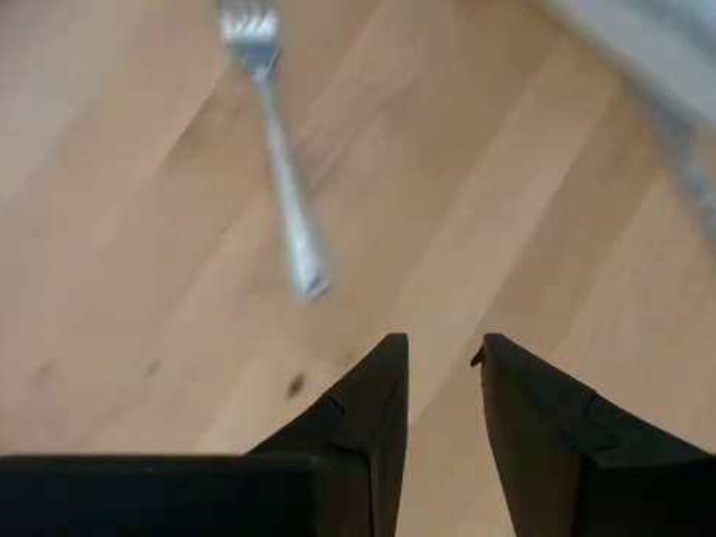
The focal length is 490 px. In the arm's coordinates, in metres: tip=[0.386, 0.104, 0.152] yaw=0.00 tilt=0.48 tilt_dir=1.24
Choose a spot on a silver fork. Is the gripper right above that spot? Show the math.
Silver fork: pixel (308, 267)
Going straight down, the gripper lands at: (380, 337)
Error right in the image ≈ -0.039 m
Error up in the image ≈ 0.037 m
Image right, in the arm's axes = (cos(yaw), sin(yaw)) = (cos(0.00), sin(0.00)) = (1.000, 0.000)
Image up, in the arm's axes = (-sin(yaw), cos(yaw)) = (0.000, 1.000)
Move = error right · image right + error up · image up = -0.039 · (1.000, 0.000) + 0.037 · (0.000, 1.000) = (-0.039, 0.037) m
Goal = tip + move = (0.386, 0.104) + (-0.039, 0.037) = (0.347, 0.141) m
Length of the move = √((-0.039)² + 0.037²) = 0.054 m
Lined up (within 0.02 m)? 0.054 ≥ 0.02, so no
